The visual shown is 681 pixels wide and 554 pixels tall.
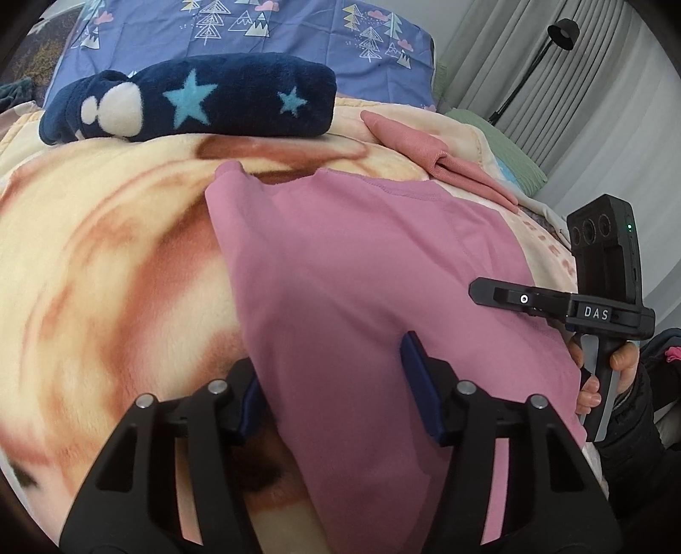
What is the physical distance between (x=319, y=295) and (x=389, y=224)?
0.241ft

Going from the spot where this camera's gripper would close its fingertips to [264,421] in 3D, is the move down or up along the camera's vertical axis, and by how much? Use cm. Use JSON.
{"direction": "down", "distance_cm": 2.3}

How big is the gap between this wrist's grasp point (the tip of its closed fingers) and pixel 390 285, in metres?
0.038

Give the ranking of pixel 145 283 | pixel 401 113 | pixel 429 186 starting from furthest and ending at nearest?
pixel 401 113
pixel 429 186
pixel 145 283

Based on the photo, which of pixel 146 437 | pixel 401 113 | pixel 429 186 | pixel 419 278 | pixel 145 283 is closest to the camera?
pixel 146 437

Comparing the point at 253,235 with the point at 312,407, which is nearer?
the point at 312,407

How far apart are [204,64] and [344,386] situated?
0.878 ft

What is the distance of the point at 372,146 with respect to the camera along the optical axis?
11.24 inches

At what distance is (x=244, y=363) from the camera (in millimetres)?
90

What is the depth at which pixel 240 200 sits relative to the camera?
12.5 cm

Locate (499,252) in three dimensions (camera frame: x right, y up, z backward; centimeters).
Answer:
(12.2, 1.3, -17.4)

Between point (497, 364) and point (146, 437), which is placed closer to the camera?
point (146, 437)

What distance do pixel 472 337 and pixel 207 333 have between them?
0.130 meters

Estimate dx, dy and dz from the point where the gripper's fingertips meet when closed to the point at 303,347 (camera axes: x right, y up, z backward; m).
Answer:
(-0.014, 0.005, 0.034)

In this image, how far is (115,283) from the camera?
92mm

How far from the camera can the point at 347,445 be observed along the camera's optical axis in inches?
3.22

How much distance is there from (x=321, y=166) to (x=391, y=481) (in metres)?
0.212

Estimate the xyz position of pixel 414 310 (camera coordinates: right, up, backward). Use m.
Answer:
(0.037, -0.020, -0.126)

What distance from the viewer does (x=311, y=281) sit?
11.7 cm

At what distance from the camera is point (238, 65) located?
16.3cm

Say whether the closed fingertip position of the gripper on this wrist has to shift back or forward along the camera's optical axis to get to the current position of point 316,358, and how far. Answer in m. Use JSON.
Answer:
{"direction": "back", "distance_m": 0.035}

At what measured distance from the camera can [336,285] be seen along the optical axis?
122mm

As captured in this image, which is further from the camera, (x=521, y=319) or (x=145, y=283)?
(x=521, y=319)

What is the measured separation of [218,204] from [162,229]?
3.7cm

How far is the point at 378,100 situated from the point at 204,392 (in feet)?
3.308

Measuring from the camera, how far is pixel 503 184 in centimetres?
50.5

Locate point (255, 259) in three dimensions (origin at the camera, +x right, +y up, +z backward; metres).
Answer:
(-0.036, 0.005, -0.108)
